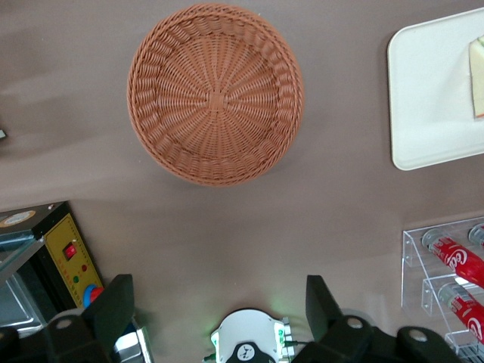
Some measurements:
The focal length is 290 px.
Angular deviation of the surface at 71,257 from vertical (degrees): 2
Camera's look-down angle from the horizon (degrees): 69
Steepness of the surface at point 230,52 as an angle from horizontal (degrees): 2
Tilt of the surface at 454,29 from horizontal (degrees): 0
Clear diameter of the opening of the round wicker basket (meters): 0.273
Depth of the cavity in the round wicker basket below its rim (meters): 0.047
